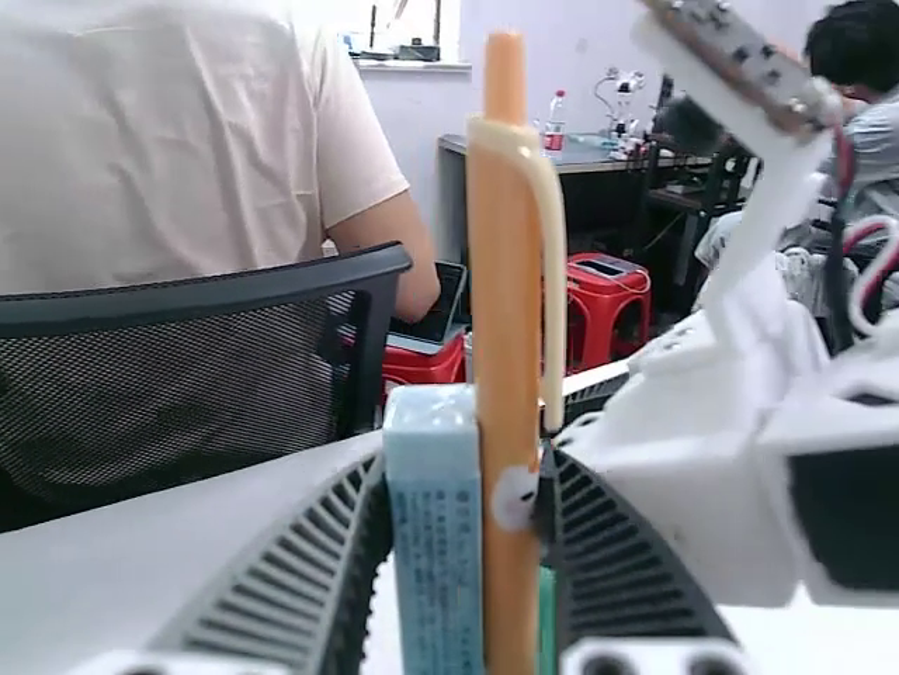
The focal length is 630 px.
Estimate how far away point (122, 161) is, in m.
0.478
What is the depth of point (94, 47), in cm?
44.8
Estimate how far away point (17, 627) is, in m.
0.354
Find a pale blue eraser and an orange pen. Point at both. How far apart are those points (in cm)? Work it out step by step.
Pale blue eraser: at (431, 453), depth ≈ 11.0 cm
Orange pen: at (516, 214), depth ≈ 9.7 cm
Gap in the image plane ≈ 4.1 cm
Depth gap = 11.0 − 9.7 = 1.3 cm
Distance = √(gap in the image plane² + depth gap²) = √(4.1² + 1.3²) = 4.3 cm
